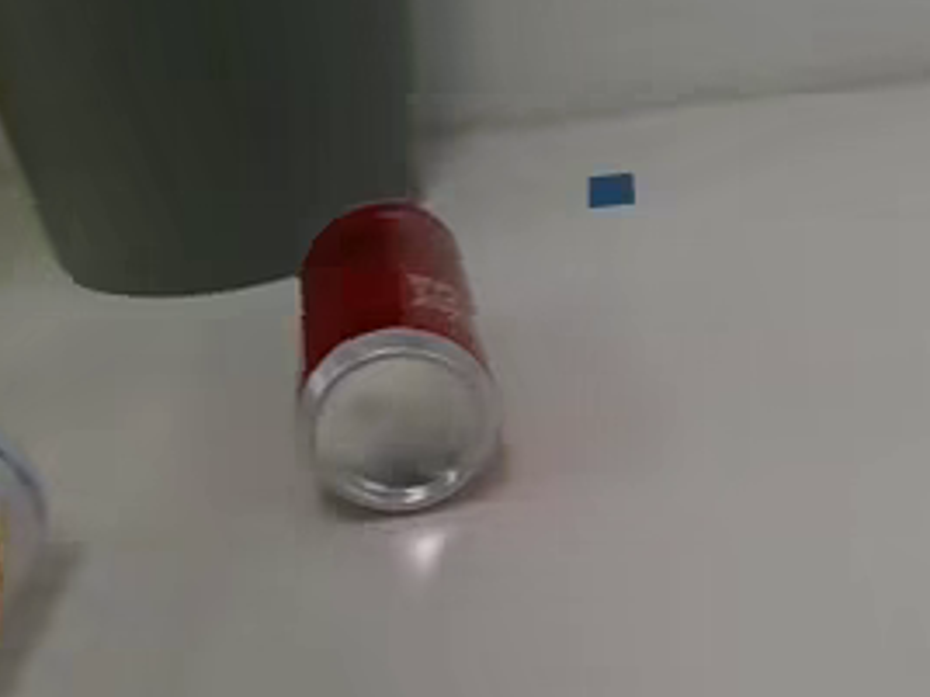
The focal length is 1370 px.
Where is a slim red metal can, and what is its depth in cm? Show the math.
Position in the image: (397, 351)
Edge pixels: (298, 371), (481, 348)
Span in pixels = √((481 − 298)² + (371 − 348)²) = 184 px
Actual span ≈ 4.7 cm
Distance from the camera = focal length × actual span ÷ span in pixels = 1370 × 4.7 ÷ 184 = 35.0 cm
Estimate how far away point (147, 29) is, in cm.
47.3
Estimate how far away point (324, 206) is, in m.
0.524
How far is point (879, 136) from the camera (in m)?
0.583
